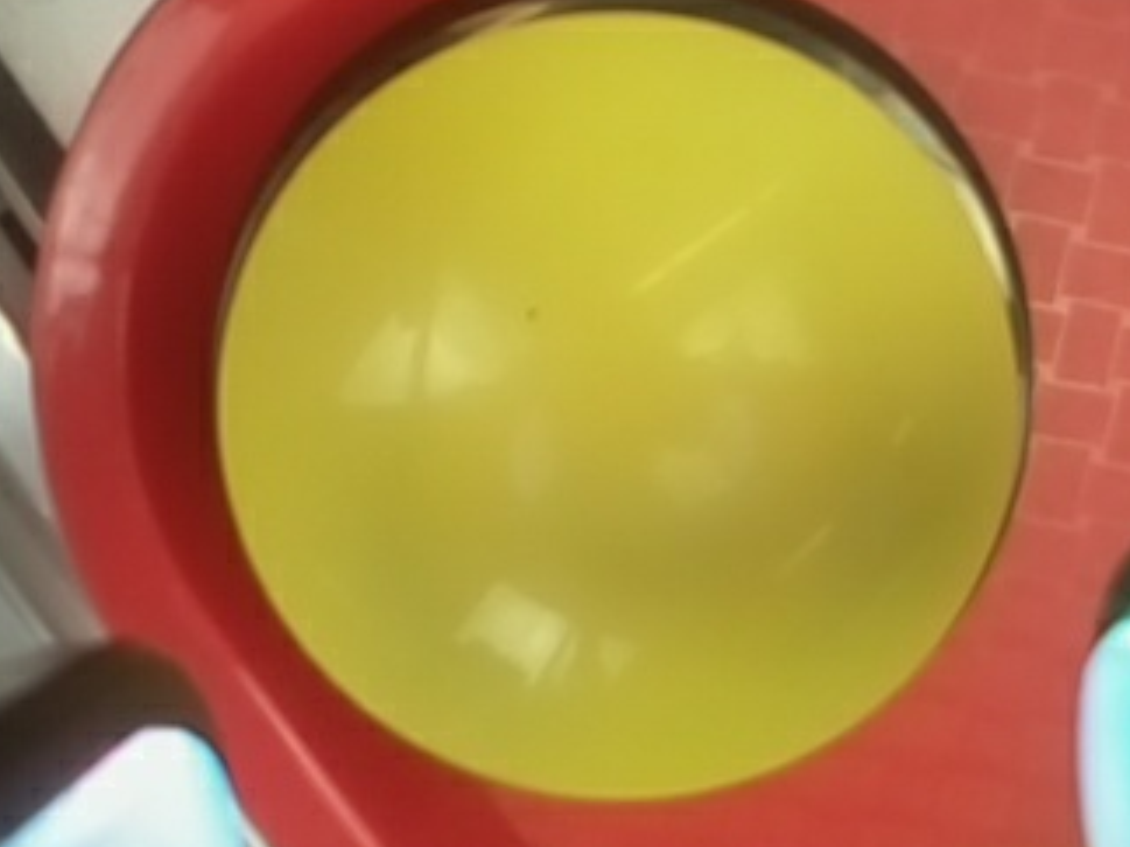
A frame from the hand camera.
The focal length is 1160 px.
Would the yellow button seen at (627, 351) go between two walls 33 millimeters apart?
No
